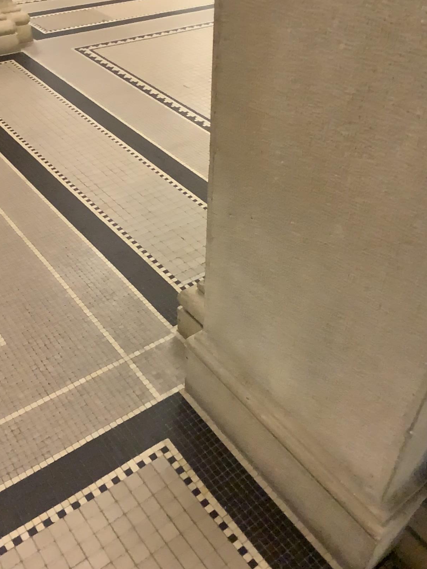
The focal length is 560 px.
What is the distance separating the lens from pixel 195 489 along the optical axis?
1514 millimetres

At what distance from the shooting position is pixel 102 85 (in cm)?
371

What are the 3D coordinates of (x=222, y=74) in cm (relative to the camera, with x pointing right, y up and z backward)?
(2, 41, -109)

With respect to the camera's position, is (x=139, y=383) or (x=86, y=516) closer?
(x=86, y=516)

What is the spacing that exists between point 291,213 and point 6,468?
3.49 feet

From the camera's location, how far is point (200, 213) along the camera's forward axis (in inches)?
102

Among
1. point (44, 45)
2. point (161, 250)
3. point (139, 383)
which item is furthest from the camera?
point (44, 45)

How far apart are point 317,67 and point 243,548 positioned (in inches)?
44.2

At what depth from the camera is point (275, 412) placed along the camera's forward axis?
1415 mm

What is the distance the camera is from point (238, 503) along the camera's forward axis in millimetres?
1493

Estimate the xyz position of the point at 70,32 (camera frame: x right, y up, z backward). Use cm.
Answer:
(-118, 208, -455)

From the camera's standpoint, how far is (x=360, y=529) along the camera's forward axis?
4.20ft

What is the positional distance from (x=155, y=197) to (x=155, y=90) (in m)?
1.33

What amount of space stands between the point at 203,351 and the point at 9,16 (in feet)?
11.3

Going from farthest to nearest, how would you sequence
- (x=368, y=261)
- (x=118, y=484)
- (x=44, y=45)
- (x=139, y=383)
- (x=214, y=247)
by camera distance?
1. (x=44, y=45)
2. (x=139, y=383)
3. (x=118, y=484)
4. (x=214, y=247)
5. (x=368, y=261)

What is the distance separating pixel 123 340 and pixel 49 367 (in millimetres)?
262

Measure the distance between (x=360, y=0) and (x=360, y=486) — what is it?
0.96m

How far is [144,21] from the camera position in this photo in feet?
16.0

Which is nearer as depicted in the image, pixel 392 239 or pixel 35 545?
pixel 392 239

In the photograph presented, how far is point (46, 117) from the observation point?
3292 mm

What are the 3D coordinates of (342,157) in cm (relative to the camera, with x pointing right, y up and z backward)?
(21, 21, -93)

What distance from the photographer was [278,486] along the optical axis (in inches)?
58.5

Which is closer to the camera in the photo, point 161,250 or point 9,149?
point 161,250
